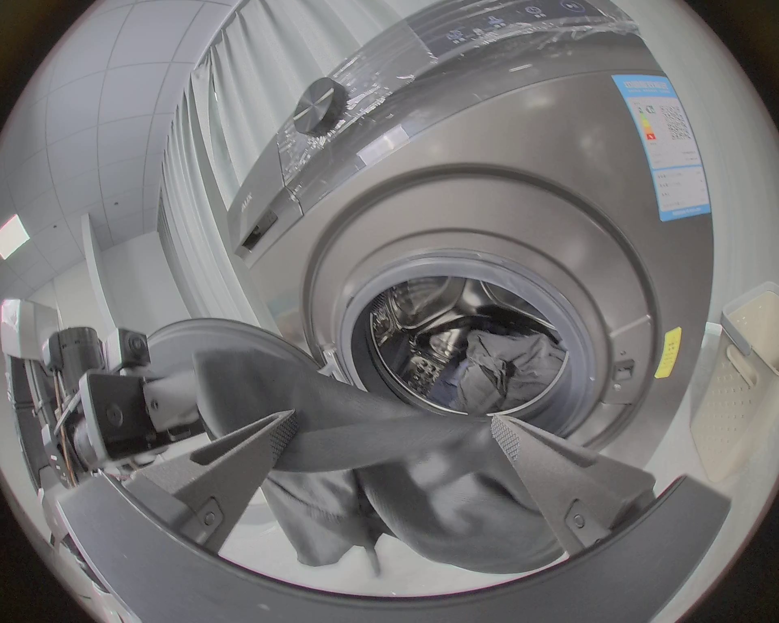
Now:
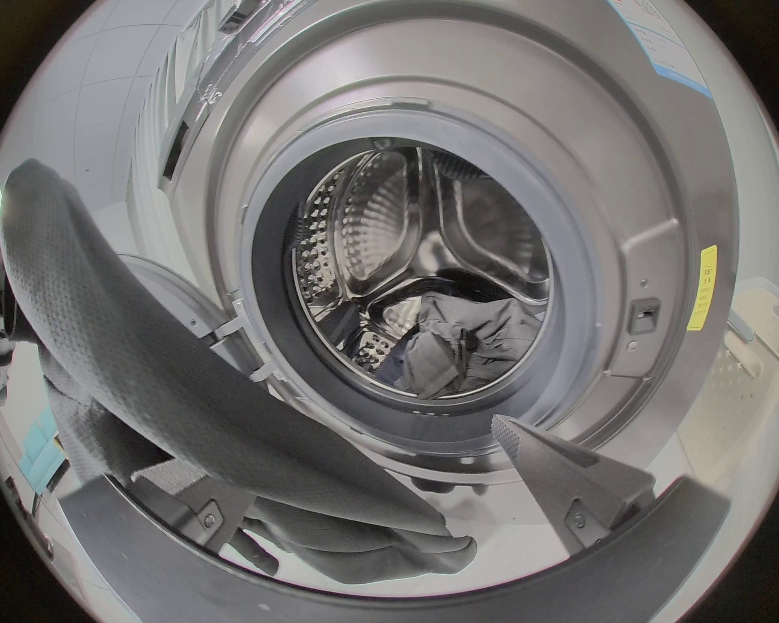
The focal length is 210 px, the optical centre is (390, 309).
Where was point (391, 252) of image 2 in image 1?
[436, 293]
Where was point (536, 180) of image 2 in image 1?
[556, 307]
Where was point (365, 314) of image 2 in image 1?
[414, 342]
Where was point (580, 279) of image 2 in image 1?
[579, 354]
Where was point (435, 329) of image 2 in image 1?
[481, 361]
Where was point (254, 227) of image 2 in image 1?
[358, 309]
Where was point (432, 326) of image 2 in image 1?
[478, 359]
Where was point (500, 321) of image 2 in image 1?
[532, 353]
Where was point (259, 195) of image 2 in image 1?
[365, 291]
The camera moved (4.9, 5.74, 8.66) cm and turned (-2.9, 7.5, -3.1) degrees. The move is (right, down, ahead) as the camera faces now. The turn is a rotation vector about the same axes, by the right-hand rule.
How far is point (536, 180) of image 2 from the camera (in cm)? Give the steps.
Same point in image 1: (556, 307)
Lens distortion: too large to triangulate
Estimated depth ≈ 7.6 cm
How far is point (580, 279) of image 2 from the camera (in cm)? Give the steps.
Same point in image 1: (579, 354)
Lens distortion: too large to triangulate
Estimated depth ≈ 8.6 cm
